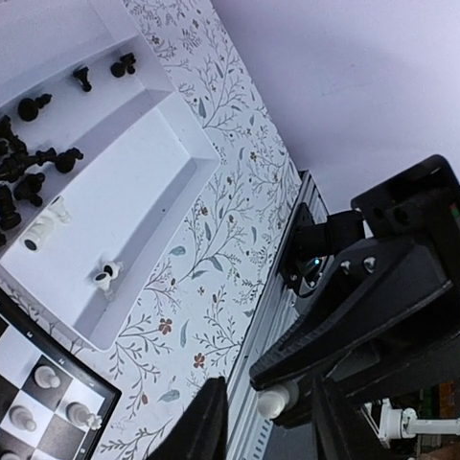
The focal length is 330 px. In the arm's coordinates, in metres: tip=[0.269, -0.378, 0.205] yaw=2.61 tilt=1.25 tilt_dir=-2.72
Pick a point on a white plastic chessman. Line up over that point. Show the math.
White plastic chessman: pixel (21, 417)
Spot straight below the gripper: (42, 356)
Error right in the image ≈ -0.016 m
Error up in the image ≈ -0.043 m
Image right, in the arm's axes = (cos(yaw), sin(yaw)) = (cos(2.61), sin(2.61)) = (-0.862, 0.507)
Image up, in the arm's axes = (-sin(yaw), cos(yaw)) = (-0.507, -0.862)
Move = error right × image right + error up × image up = -0.016 × (-0.862, 0.507) + (-0.043) × (-0.507, -0.862) = (0.036, 0.029) m
Goal = tip + move = (0.269, -0.378) + (0.036, 0.029) = (0.305, -0.349) m
Length of the move = √(0.036² + 0.029²) = 0.046 m
Lined up already (within 0.02 m)? 0.046 ≥ 0.02, so no
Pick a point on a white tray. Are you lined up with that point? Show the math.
White tray: pixel (149, 162)
Spot straight below the gripper: (42, 356)
Error right in the image ≈ 0.076 m
Error up in the image ≈ 0.208 m
Image right, in the arm's axes = (cos(yaw), sin(yaw)) = (cos(2.61), sin(2.61)) = (-0.862, 0.507)
Image up, in the arm's axes = (-sin(yaw), cos(yaw)) = (-0.507, -0.862)
Move = error right × image right + error up × image up = 0.076 × (-0.862, 0.507) + 0.208 × (-0.507, -0.862) = (-0.171, -0.141) m
Goal = tip + move = (0.269, -0.378) + (-0.171, -0.141) = (0.098, -0.519) m
Length of the move = √((-0.171)² + (-0.141)²) = 0.222 m
Lined up (within 0.02 m)? 0.222 ≥ 0.02, so no
